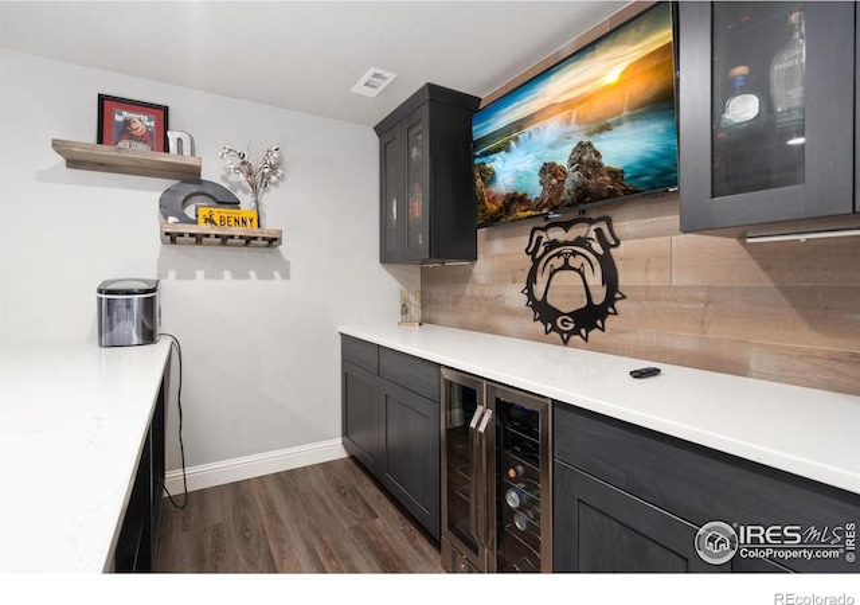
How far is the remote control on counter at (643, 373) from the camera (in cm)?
143.6
